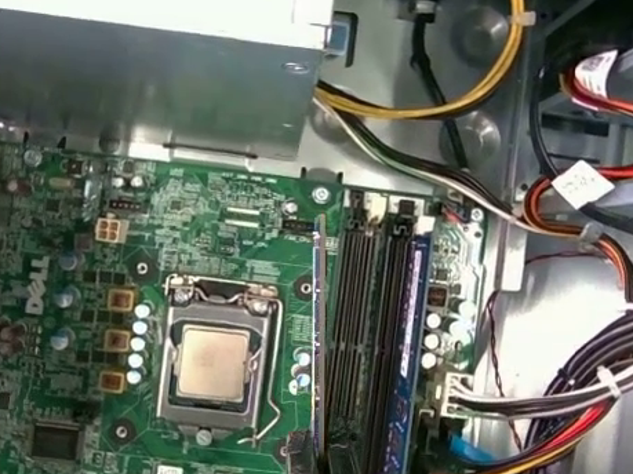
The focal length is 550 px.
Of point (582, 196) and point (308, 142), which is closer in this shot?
point (582, 196)

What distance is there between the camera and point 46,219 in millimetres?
242

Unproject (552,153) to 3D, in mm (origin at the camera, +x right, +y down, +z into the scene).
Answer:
(113, -40, 267)

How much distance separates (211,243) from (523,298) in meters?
0.15

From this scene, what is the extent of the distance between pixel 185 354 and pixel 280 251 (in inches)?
2.48

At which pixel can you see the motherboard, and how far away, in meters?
[68,358], 0.241 meters

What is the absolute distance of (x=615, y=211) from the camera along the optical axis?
19.4cm

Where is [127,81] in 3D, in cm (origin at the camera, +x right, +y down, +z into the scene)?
(-5.3, -4.4, 15.1)

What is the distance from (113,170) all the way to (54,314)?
0.234ft

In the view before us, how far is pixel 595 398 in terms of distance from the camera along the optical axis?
204mm

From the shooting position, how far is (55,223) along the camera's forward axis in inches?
9.53

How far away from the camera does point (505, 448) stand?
0.27 m

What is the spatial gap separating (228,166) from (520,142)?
139 mm

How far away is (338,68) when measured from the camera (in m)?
0.27

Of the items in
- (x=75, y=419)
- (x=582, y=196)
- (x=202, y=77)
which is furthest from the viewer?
(x=75, y=419)

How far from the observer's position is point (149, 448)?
24.4 centimetres

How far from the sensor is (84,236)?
0.24 m

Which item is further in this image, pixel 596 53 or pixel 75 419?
pixel 75 419
